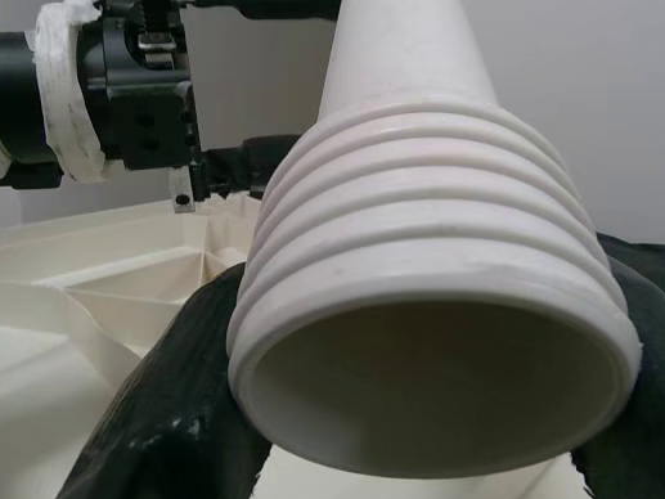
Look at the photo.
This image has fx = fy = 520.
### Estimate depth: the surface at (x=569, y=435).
I'd say 6.4cm.

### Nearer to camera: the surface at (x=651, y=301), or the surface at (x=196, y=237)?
It's the surface at (x=651, y=301).

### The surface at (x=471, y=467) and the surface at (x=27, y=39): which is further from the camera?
It's the surface at (x=27, y=39).

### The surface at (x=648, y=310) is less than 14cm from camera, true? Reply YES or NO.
YES

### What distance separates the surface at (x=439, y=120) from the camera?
It's roughly 5.9cm from the lens.

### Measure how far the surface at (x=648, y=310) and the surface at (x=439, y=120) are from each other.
Best guess: 3.5cm.

